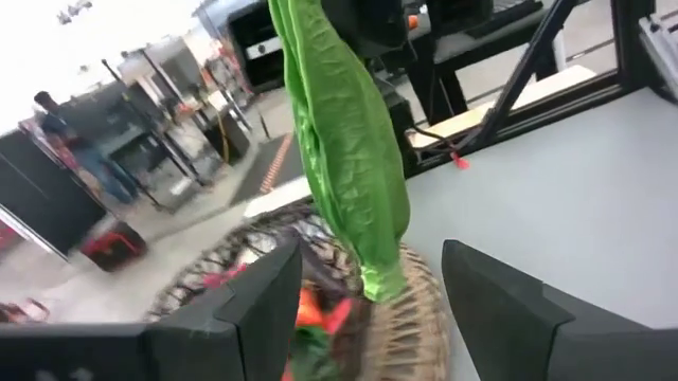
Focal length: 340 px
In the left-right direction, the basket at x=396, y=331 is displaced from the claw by 5 cm to the right.
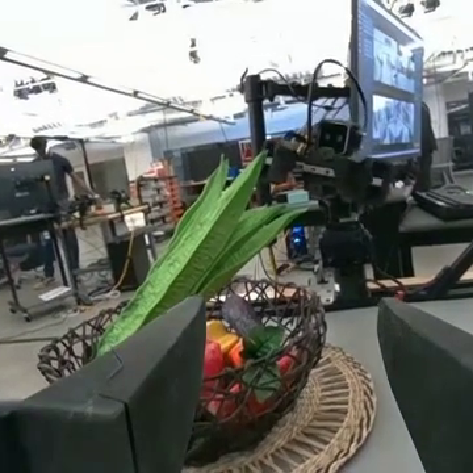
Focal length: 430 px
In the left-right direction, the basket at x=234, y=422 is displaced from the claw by 3 cm to the left.
